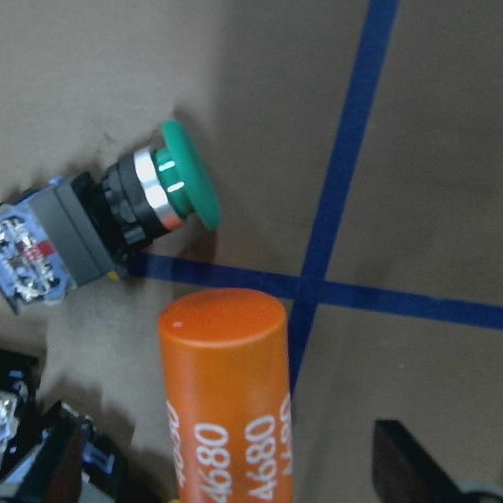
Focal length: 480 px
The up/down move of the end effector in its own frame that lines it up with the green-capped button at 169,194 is 8 centimeters up.
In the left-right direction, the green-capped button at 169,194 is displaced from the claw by 2 centimeters left.
